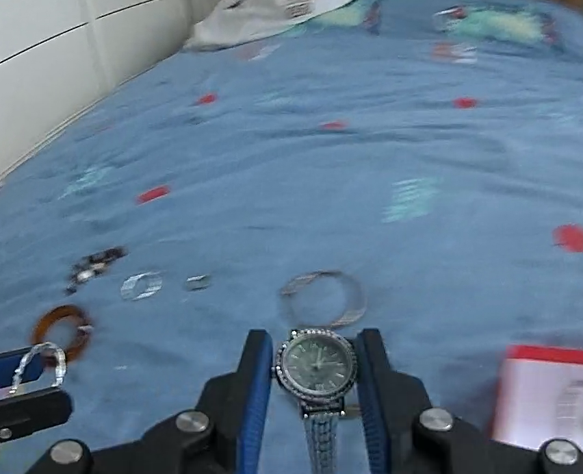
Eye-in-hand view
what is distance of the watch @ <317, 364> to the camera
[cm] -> 11.2 cm
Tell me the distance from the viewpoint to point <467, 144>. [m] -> 0.571 m
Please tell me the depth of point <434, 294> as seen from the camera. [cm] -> 36.8 cm
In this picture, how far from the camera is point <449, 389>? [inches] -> 11.3 in
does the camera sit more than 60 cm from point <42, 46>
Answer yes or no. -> Yes
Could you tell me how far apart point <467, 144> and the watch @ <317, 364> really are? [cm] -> 55.1 cm
